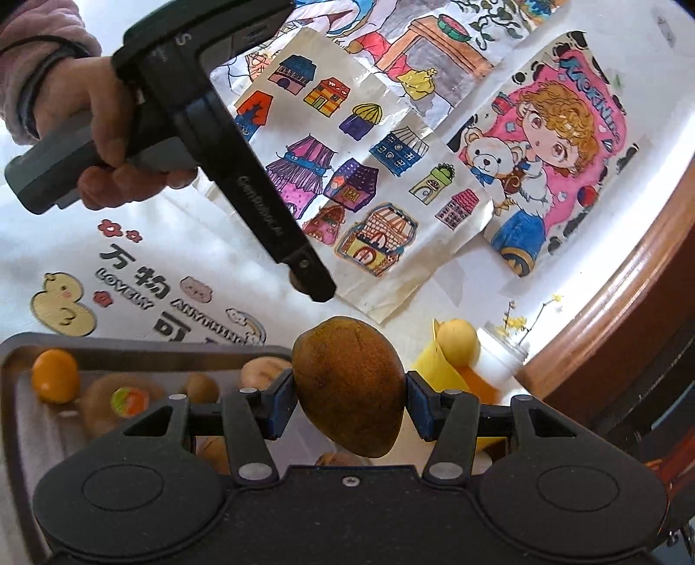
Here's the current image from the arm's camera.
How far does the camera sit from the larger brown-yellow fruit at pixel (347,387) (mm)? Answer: Approximately 122 mm
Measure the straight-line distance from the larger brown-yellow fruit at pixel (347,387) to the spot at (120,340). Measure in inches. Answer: Approximately 7.3 in
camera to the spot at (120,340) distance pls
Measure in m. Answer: Approximately 0.195 m
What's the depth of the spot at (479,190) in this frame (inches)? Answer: Approximately 15.8 in
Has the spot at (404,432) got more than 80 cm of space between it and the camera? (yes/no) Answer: No
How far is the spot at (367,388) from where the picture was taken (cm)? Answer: Approximately 12.3 cm
